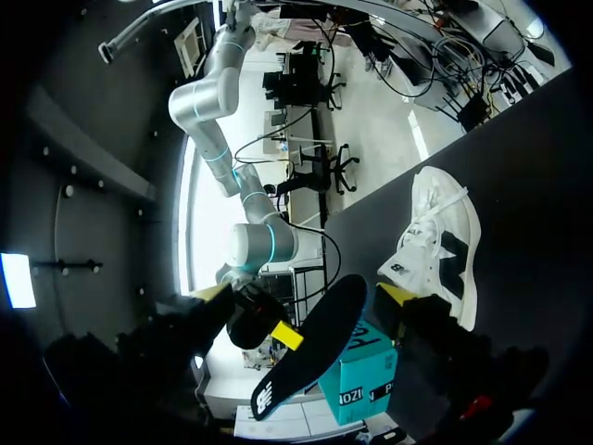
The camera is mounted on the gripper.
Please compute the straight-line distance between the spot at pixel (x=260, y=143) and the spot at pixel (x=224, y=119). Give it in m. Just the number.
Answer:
0.96
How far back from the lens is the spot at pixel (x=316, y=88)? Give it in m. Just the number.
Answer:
2.22
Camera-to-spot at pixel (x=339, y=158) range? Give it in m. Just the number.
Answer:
2.39
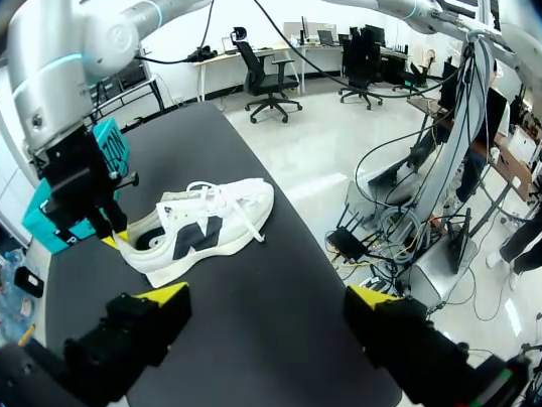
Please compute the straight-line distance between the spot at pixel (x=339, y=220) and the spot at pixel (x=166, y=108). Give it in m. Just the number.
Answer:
2.98
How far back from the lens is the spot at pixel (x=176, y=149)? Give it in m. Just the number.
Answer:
0.61
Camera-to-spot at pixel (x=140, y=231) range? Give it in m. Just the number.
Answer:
0.31
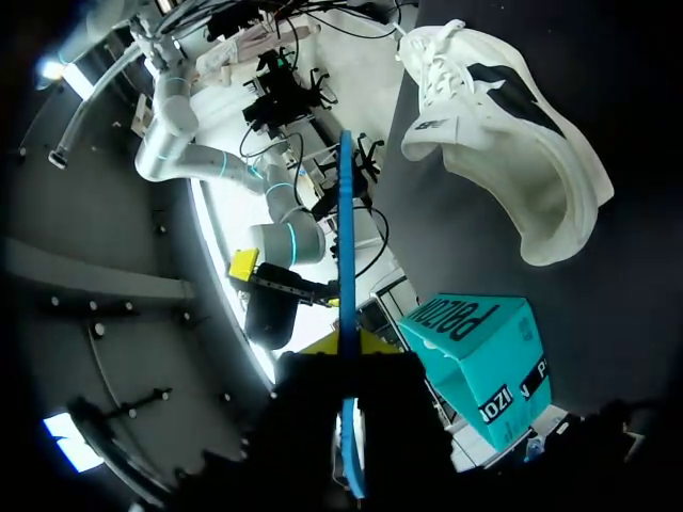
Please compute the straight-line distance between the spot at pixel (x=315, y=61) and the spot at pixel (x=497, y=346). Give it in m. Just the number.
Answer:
3.27
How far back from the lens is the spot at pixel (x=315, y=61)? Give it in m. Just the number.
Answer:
2.13
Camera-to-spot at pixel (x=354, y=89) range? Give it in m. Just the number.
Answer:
1.83
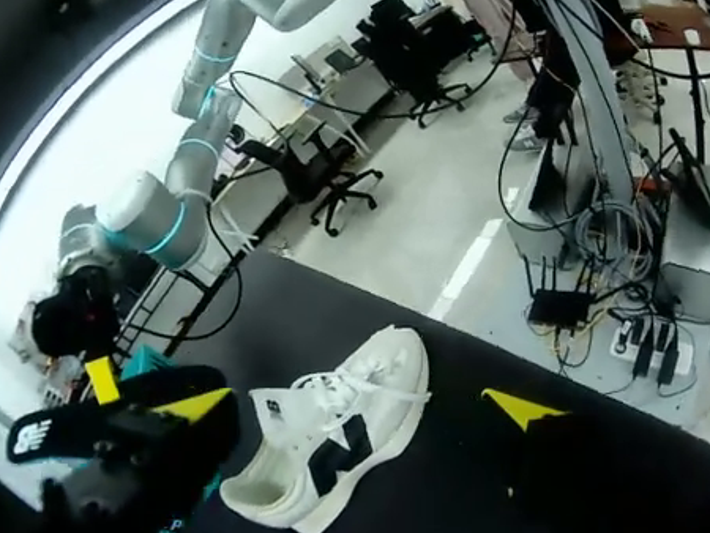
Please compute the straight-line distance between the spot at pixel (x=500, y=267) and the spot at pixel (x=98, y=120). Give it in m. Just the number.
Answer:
3.34
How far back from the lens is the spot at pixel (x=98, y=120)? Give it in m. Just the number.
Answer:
2.13
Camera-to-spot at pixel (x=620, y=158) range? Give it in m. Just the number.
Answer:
0.62
